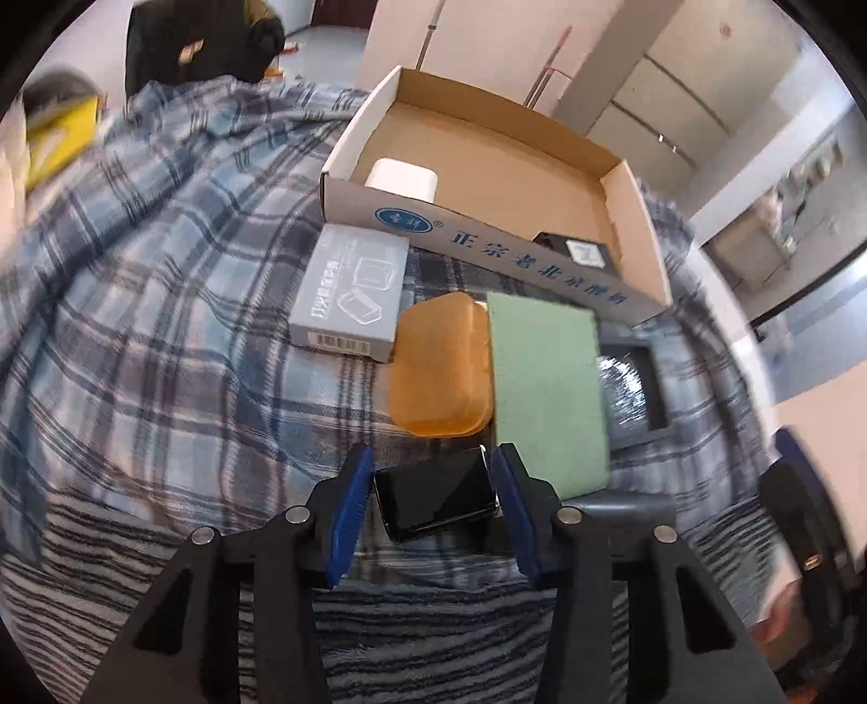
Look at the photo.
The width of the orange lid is 1.8 inches.
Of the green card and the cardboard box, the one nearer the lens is the green card.
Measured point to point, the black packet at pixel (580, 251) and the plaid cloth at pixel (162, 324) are 10.0 inches apart.
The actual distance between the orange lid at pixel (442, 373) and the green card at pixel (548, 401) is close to 2.0 inches.
